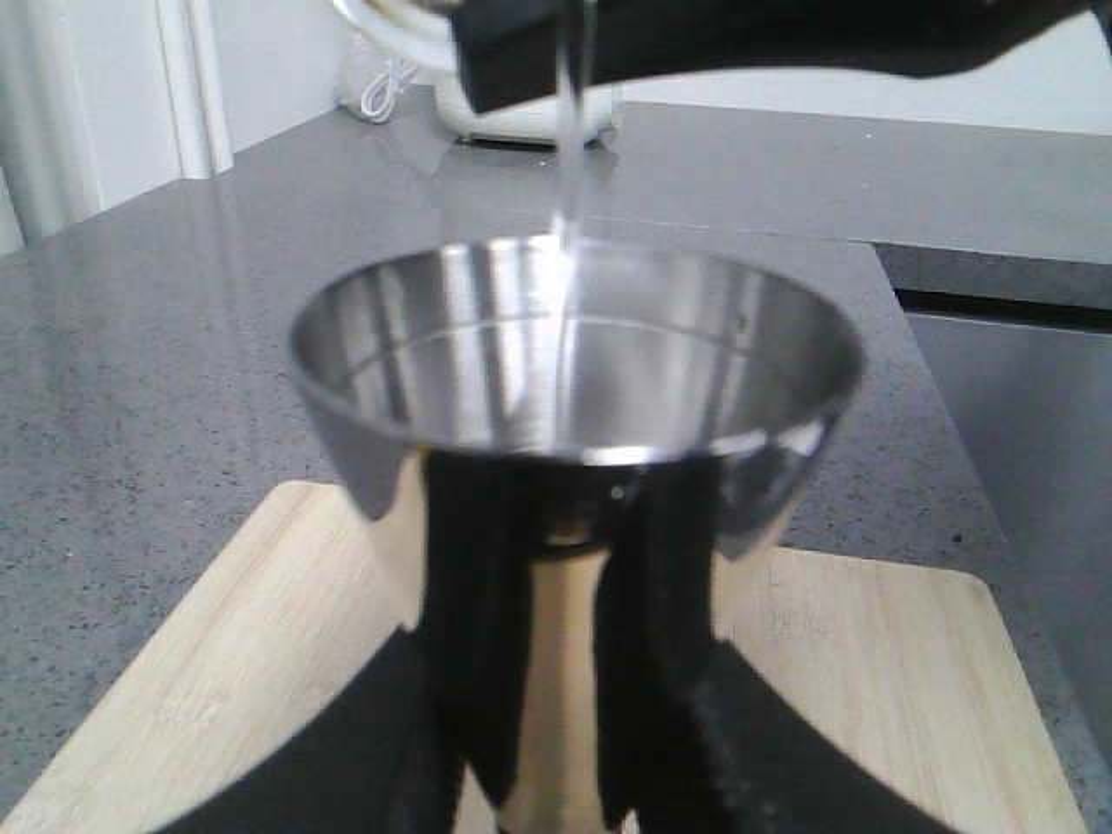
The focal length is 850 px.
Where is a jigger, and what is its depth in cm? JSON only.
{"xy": [553, 556], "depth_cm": 5.6}
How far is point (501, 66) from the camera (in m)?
0.088
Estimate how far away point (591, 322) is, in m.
0.099
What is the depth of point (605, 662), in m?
0.063
